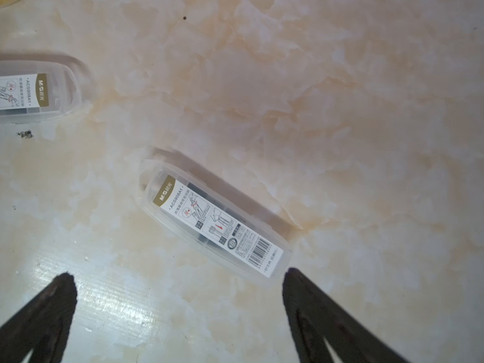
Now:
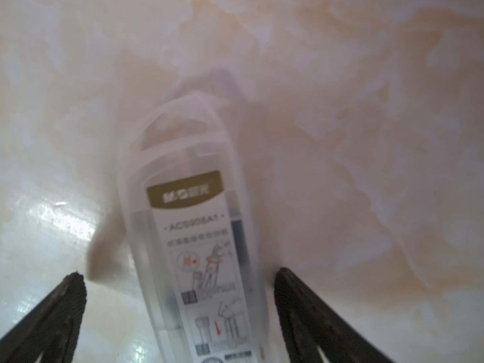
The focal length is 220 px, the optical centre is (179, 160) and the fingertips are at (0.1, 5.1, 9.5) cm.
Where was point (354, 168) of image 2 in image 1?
[256, 172]
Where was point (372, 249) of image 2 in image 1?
[272, 210]
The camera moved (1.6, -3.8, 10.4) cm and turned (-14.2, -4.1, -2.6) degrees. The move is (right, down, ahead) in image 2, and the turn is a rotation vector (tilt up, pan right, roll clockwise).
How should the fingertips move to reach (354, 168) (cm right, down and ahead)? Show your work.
Same point in image 1: (256, 172)
Lens distortion: small
With the camera's turn undone = (256, 172) rotated by (14.2, 4.1, 2.6) degrees = (276, 121)
Shift in x = 276 − 354 = -78 px
Pixels from centre = 276 − 179 = 97 px
Depth = (focal length × move right − pixels from centre × move ahead) ÷ shift = (220 × 1.6 − 97 × 10.4) ÷ (-78) = (352 − 1008.8) ÷ (-78) = -656.8 ÷ (-78) = 8.4 cm
Right of the camera = (x − centre x) × depth ÷ focal length = (354 − 179) × 8.4 ÷ 220 = 6.7 cm
Down from the camera = (y − centre y) × depth ÷ focal length = (168 − 160) × 8.4 ÷ 220 = 0.3 cm
From the fingertips = (right, down, depth) − fingertips = (6.7, 0.3, 8.4) − (0.1, 5.1, 9.5) = (6.6, -4.8, -1.1) cm
Between the fingers? no
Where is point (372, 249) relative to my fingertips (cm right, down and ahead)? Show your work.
Same point in image 1: (272, 210)
Lens distortion: small
With the camera's turn undone = (272, 210) rotated by (14.2, 4.1, 2.6) degrees = (287, 160)
Shift in y = 160 − 249 = -89 px
Pixels from centre = 160 − 160 = 0 px
Depth = (focal length × move down − pixels from centre × move ahead) ÷ shift = (220 × (-3.8) − 0 × 10.4) ÷ (-89) = (-836 − 0) ÷ (-89) = -836 ÷ (-89) = 9.4 cm
Right of the camera ≈ 8.3 cm
Down from the camera ≈ 3.5 cm
From the fingertips = (right, down, depth) − fingertips = (8.3, 3.5, 9.4) − (0.1, 5.1, 9.5) = (8.2, -1.6, -0.1) cm
Between the fingers? no
